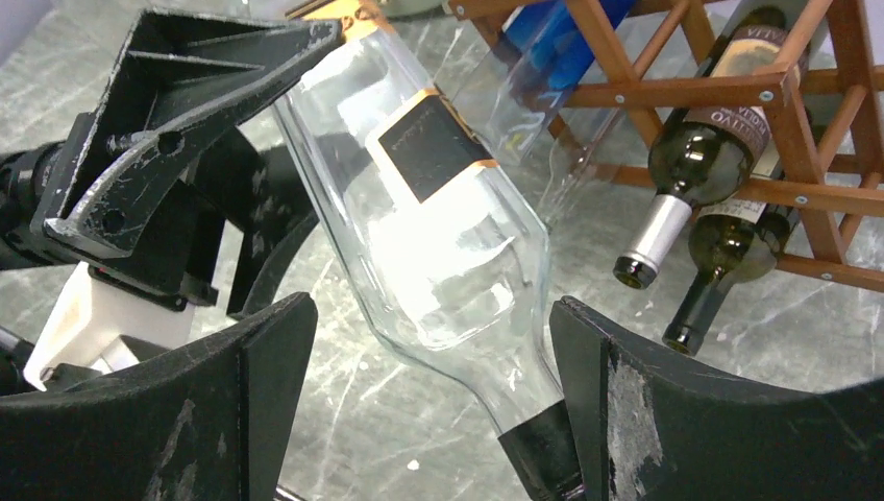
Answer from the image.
Hand placement for shoving the dark bottle located at (713, 140) toward the gripper: right or left side of it, from the camera's view? Answer in JSON. -> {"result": "right"}
Which side of the image, left or right, is farther from the rack located at (768, 89)? Answer in JSON. -> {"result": "left"}
